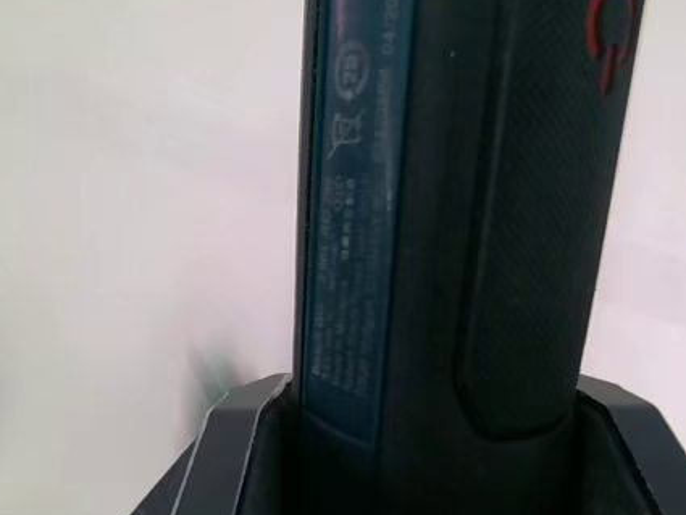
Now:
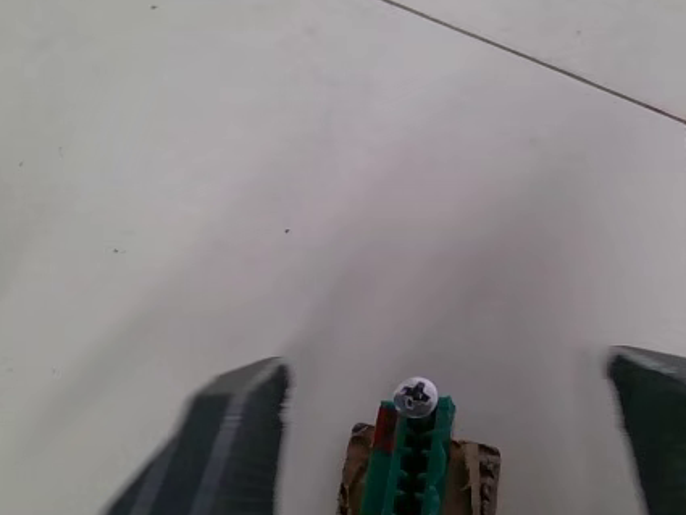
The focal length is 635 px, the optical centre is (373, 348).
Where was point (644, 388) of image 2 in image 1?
on the gripper
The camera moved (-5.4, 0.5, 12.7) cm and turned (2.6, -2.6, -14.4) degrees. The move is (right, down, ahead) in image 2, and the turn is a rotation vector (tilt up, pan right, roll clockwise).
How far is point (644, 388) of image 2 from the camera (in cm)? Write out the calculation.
Match in image 1: it moves with the camera, so can't triangulate
Depth by eye ≈ 9.3 cm
